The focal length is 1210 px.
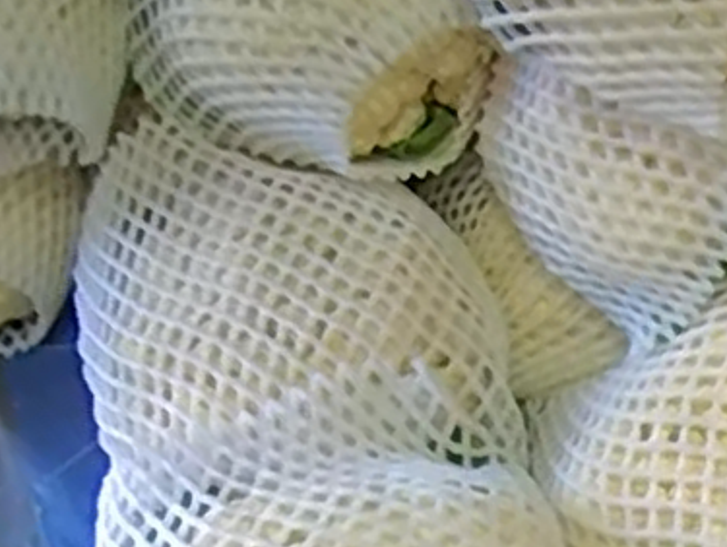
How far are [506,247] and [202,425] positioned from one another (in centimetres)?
18.7

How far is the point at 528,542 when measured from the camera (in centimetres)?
48.5

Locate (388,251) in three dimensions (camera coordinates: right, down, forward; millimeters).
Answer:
(13, -11, 596)

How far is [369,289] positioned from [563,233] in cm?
9.6

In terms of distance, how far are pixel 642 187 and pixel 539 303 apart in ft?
0.350

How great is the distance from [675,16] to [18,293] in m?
0.415

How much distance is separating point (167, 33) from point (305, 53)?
0.079m

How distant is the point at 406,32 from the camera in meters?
0.596

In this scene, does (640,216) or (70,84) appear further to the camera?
(70,84)

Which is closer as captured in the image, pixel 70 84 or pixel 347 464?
pixel 347 464

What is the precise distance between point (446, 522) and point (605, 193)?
16.9 centimetres

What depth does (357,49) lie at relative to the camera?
601 millimetres

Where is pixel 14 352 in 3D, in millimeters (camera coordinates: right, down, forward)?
(-205, 47, 752)

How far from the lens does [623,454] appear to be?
51.0 cm

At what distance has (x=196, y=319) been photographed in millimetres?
595

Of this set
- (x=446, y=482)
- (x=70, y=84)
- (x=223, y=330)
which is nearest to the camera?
(x=446, y=482)

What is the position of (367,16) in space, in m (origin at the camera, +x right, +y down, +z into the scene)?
(0.003, -0.126, 0.603)

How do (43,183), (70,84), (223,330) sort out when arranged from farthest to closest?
1. (43,183)
2. (70,84)
3. (223,330)

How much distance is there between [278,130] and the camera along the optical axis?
62.8 centimetres

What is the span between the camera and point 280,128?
2.054ft

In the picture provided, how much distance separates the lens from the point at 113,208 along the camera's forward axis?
0.666 m

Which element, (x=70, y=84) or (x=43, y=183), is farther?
(x=43, y=183)

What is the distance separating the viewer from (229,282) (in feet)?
1.963
